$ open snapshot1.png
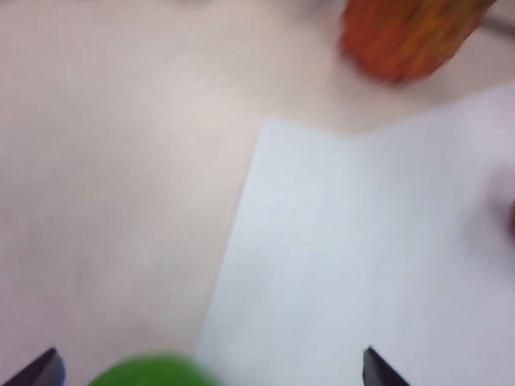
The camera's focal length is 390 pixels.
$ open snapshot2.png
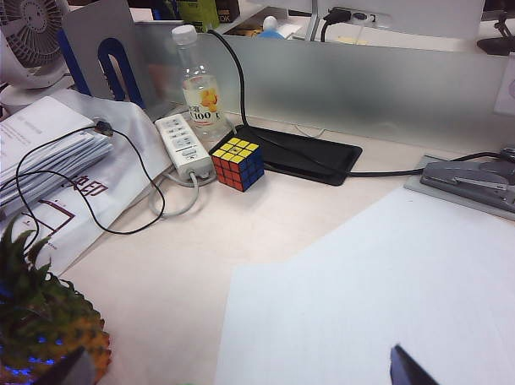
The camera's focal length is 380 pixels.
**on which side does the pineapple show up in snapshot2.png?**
left

